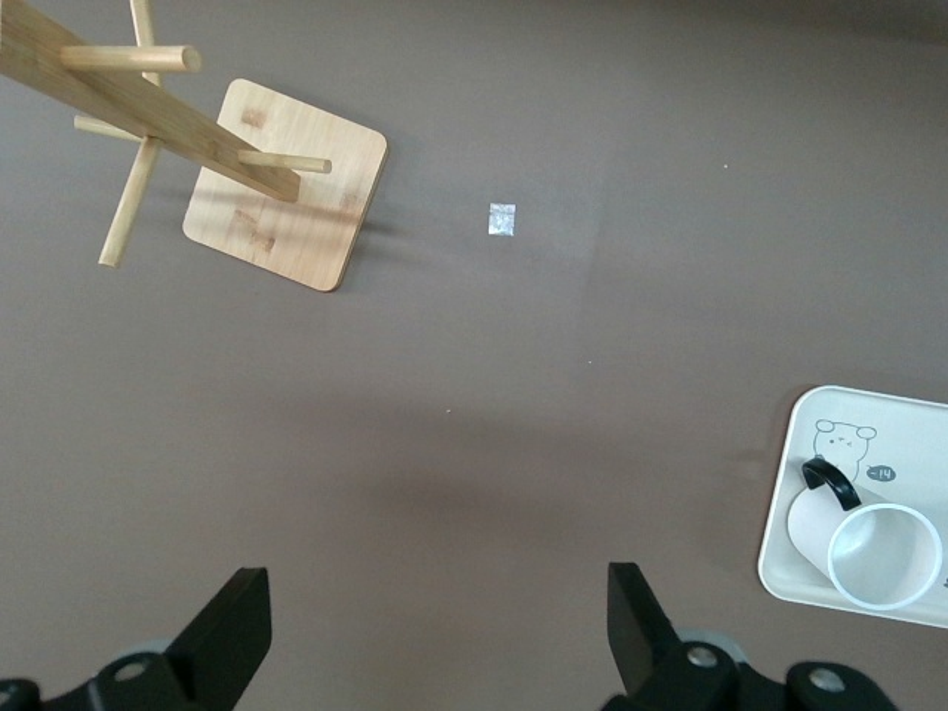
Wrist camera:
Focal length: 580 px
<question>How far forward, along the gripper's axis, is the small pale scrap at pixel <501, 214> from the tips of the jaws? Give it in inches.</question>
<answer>15.8</answer>
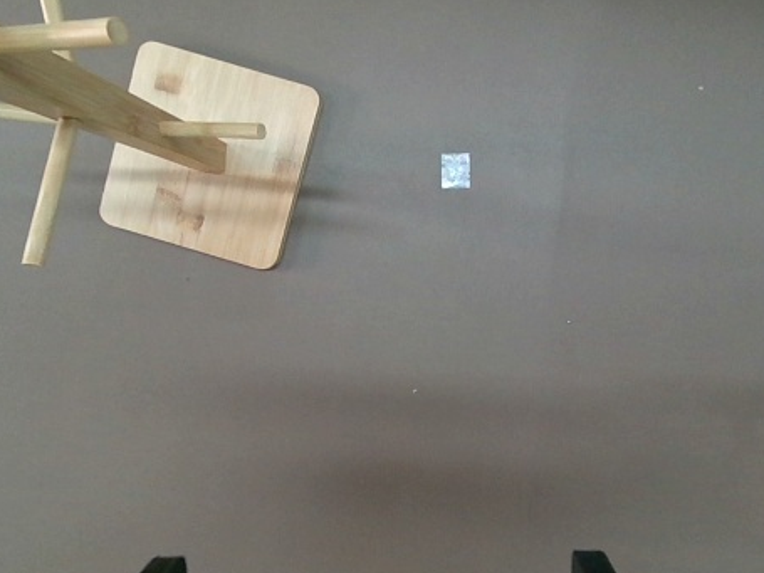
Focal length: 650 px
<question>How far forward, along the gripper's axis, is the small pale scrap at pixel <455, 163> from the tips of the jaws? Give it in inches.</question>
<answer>15.9</answer>
